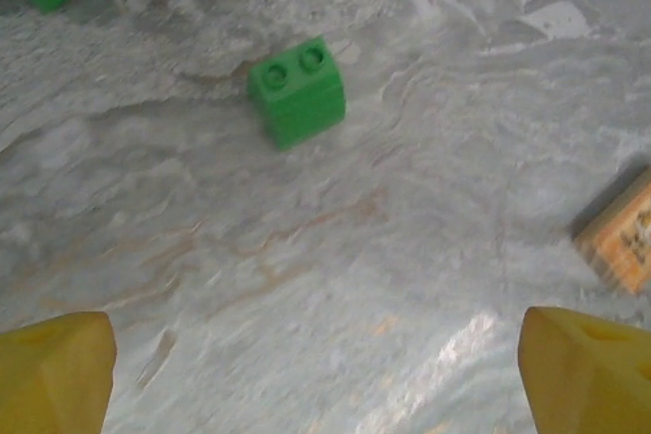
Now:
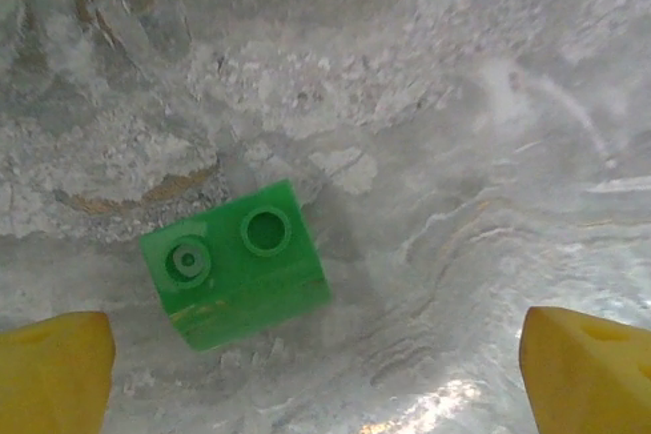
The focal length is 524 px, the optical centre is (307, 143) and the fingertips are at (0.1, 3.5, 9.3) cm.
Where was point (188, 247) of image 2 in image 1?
[275, 69]
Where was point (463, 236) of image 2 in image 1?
[413, 83]
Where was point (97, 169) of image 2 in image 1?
[203, 60]
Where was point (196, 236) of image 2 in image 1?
[279, 64]
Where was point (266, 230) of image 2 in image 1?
[314, 58]
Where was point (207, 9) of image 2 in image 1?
out of view
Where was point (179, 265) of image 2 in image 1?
[272, 80]
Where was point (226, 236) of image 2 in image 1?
[294, 63]
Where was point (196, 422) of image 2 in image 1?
[276, 195]
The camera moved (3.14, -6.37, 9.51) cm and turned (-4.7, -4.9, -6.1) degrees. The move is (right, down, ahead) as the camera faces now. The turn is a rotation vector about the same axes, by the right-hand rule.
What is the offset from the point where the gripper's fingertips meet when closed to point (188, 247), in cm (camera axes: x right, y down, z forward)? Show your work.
In image 1: (275, 69)
Lens distortion: small
Corrected for the turn = (275, 69) rotated by (4.7, 4.9, 6.1) degrees = (330, 24)
Shift in y = 24 - 247 = -223 px
Pixels from centre = 24 - 143 = -119 px
Depth = (focal length × move down - pixels from centre × move ahead) / shift = (524 × (-6.37) - (-119) × 9.51) / (-223) = (-3337.88 - (-1131.69)) / (-223) = -2206.19 / (-223) = 9.9 cm
Right of the camera = (x - centre x) × depth / focal length = (188 - 307) × 9.9 / 524 = -2.2 cm
Down from the camera = (y - centre y) × depth / focal length = (247 - 143) × 9.9 / 524 = 2.0 cm
From the fingertips = (right, down, depth) - fingertips = (-2.2, 2.0, 9.9) - (0.1, 3.5, 9.3) = (-2.3, -1.5, 0.6) cm
Between the fingers? maybe
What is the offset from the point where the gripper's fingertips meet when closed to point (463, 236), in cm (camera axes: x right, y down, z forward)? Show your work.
In image 1: (413, 83)
Lens distortion: small
Corrected for the turn = (413, 83) rotated by (4.7, 4.9, 6.1) degrees = (471, 52)
Shift in y = 52 - 236 = -184 px
Pixels from centre = 52 - 143 = -91 px
Depth = (focal length × move down - pixels from centre × move ahead) / shift = (524 × (-6.37) - (-91) × 9.51) / (-184) = (-3337.88 - (-865.41)) / (-184) = -2472.47 / (-184) = 13.4 cm
Right of the camera = (x - centre x) × depth / focal length = (463 - 307) × 13.4 / 524 = 4.0 cm
Down from the camera = (y - centre y) × depth / focal length = (236 - 143) × 13.4 / 524 = 2.4 cm
From the fingertips = (right, down, depth) - fingertips = (4.0, 2.4, 13.4) - (0.1, 3.5, 9.3) = (3.9, -1.1, 4.1) cm
Between the fingers? no
